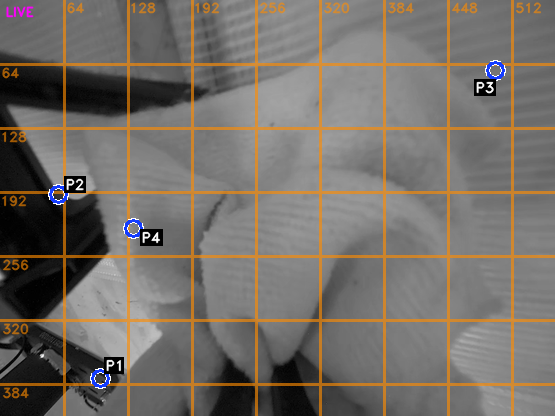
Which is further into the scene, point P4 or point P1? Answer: Point P1
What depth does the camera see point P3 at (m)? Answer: Around 0.064 m
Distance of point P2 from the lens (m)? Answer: Around 0.069 m
